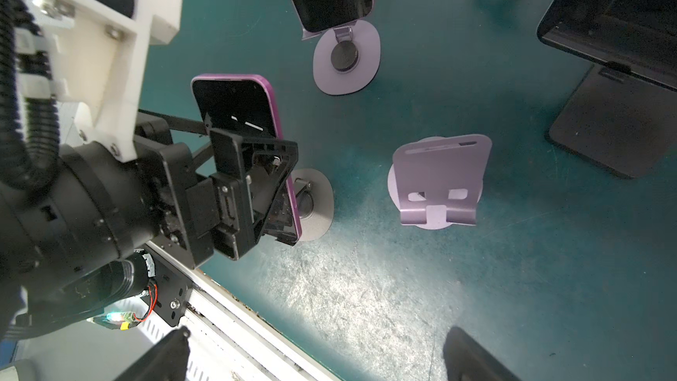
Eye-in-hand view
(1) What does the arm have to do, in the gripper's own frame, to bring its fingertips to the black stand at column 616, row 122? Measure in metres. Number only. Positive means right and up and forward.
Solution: [+0.241, +0.041, +0.145]
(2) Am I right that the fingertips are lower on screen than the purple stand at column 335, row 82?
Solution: yes
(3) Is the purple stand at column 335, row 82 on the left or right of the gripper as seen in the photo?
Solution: right
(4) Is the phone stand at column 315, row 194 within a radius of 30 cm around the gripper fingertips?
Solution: yes
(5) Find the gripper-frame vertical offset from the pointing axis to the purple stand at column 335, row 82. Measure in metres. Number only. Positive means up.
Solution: +0.057
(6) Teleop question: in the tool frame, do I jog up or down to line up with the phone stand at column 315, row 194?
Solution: down
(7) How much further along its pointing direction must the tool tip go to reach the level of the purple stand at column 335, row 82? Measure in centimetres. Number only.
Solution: 27.5
